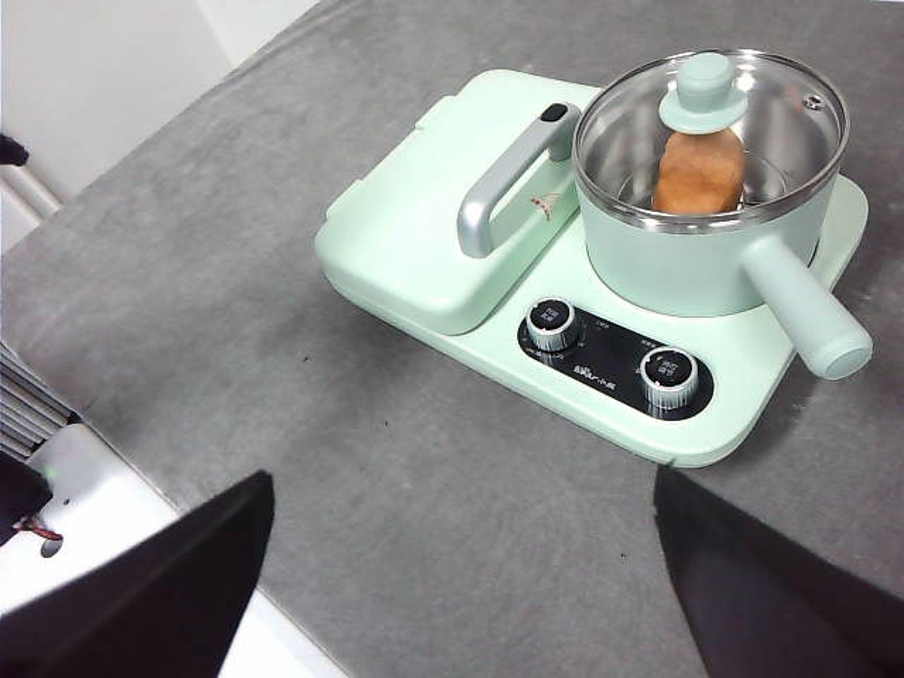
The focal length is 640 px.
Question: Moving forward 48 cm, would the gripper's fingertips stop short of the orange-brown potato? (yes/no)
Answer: No

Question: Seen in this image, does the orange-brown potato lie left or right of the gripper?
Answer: Right

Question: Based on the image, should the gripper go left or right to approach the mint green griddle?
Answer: Left

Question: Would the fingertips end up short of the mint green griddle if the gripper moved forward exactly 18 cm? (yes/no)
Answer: Yes

